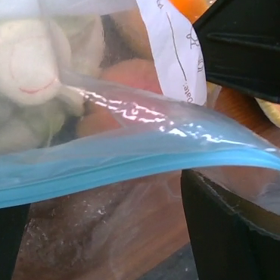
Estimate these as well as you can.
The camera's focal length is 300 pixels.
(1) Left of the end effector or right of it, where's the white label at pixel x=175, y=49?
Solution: right
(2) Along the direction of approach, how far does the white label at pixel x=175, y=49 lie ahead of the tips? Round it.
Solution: 0.04 m
